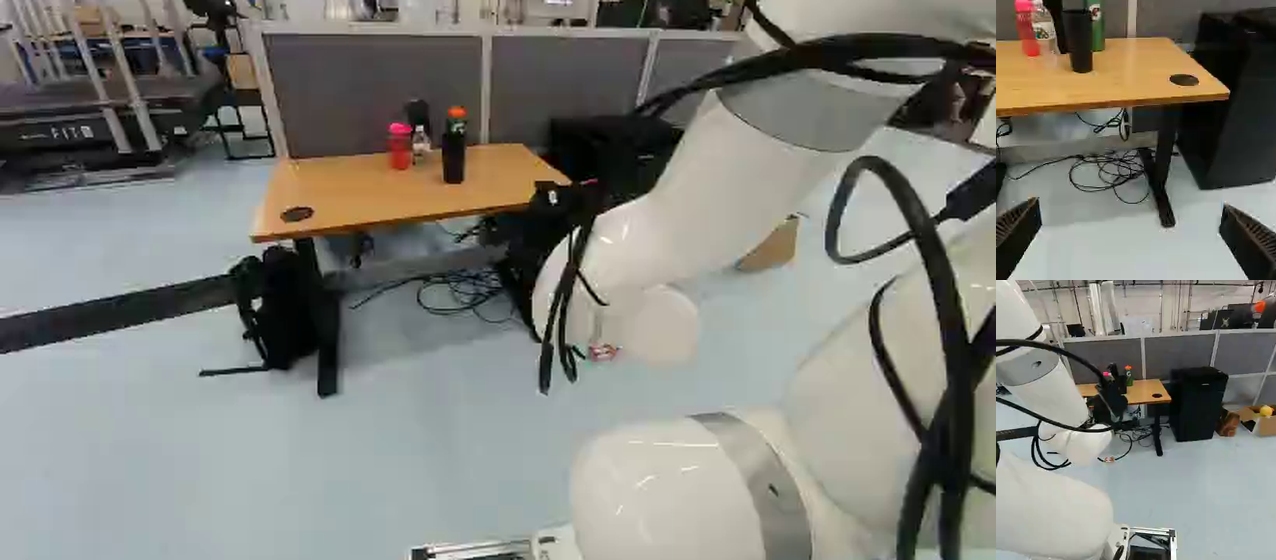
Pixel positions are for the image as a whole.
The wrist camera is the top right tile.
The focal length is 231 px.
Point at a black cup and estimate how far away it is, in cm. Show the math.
Position in the image: (1079, 45)
Edges: (1067, 41), (1092, 39)
Span in the image = √((1092 - 1067)² + (41 - 39)²) = 25 px
Real span ≈ 7.4 cm
Depth = focal length · real span / span in the image = 231 · 7.4 / 25 = 68.4 cm
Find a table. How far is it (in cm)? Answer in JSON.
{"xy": [1130, 84], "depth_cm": 69.9}
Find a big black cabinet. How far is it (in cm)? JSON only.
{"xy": [1265, 108], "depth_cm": 98.4}
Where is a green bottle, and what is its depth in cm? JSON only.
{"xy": [1099, 20], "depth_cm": 84.8}
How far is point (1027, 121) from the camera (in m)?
1.308
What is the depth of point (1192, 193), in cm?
125.6
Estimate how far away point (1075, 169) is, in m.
1.362
